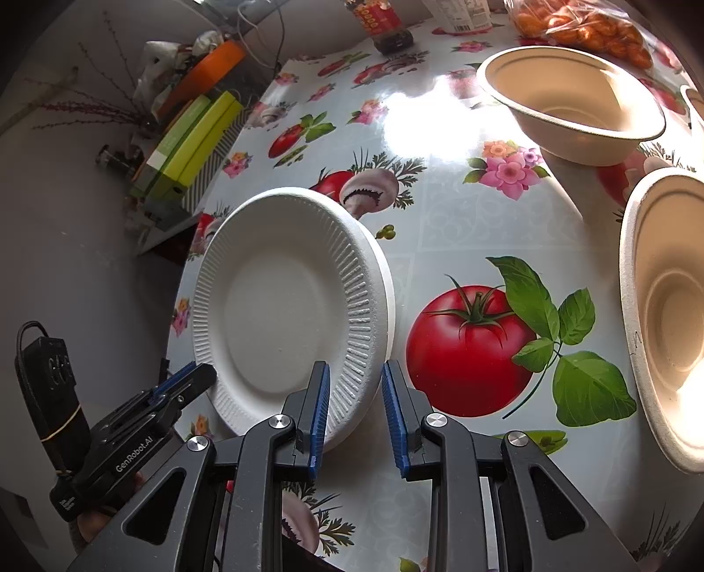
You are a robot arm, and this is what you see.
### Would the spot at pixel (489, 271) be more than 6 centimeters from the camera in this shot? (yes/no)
yes

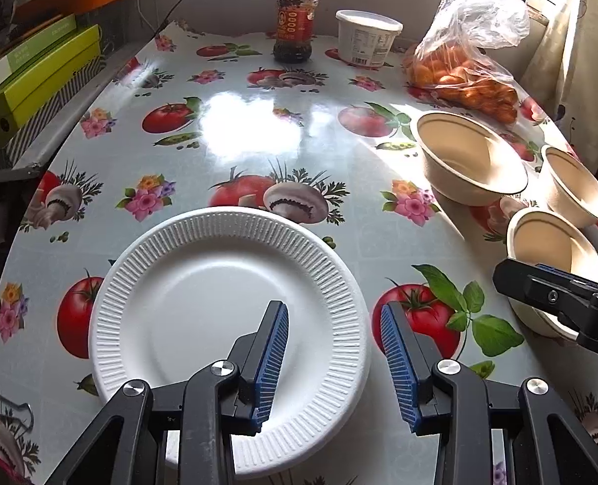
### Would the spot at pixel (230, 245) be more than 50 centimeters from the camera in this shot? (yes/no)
no

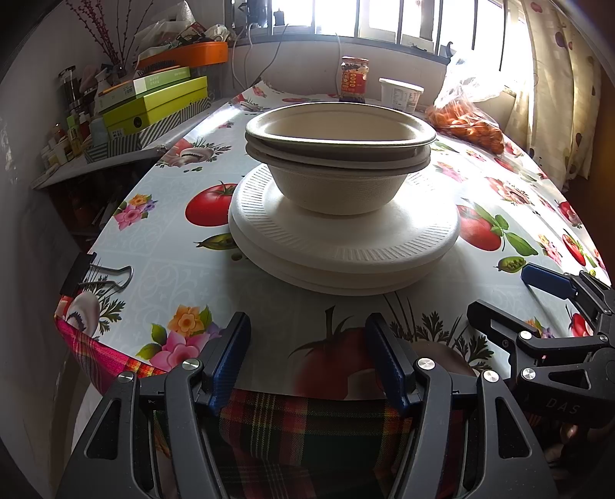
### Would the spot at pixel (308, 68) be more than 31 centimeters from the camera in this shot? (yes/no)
yes

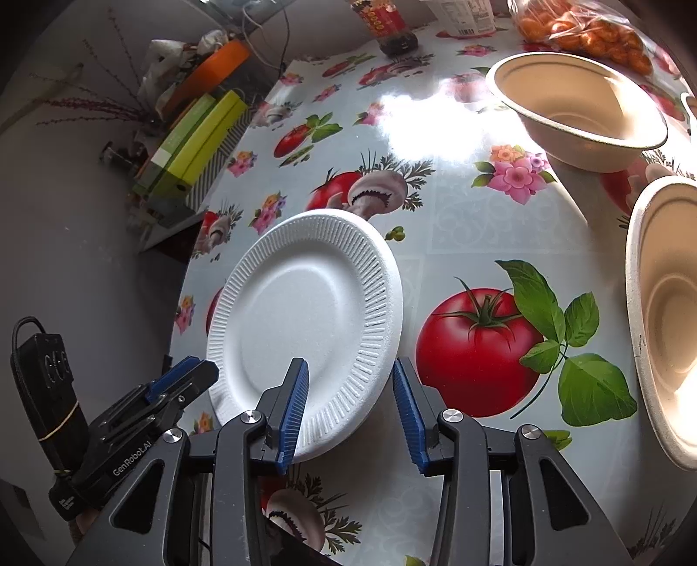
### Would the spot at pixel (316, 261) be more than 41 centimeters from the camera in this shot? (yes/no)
no

